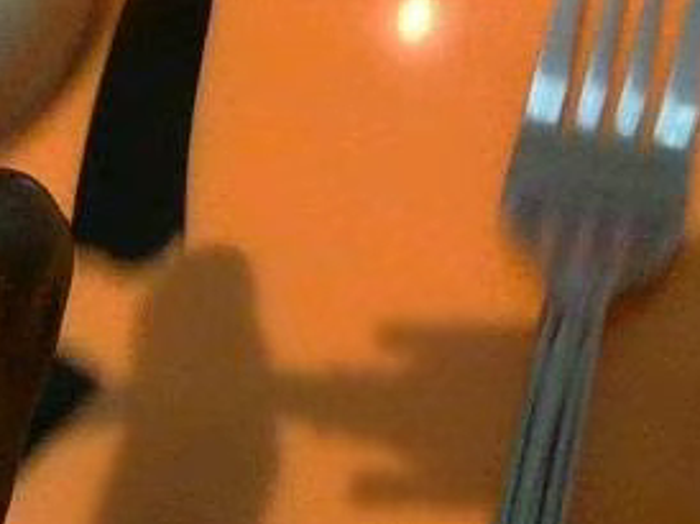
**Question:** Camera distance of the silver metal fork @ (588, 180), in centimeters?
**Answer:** Roughly 14.1 cm from the viewpoint.

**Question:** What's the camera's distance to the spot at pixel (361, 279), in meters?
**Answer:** Estimated at 0.141 m.

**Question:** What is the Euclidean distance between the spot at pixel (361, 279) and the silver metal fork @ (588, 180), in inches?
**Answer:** My estimate is 1.3 in.

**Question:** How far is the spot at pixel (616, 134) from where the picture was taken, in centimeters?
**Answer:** Around 14.5 cm.

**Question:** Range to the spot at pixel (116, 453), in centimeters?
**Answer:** Estimated at 12.9 cm.

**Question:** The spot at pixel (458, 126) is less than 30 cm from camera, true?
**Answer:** Yes

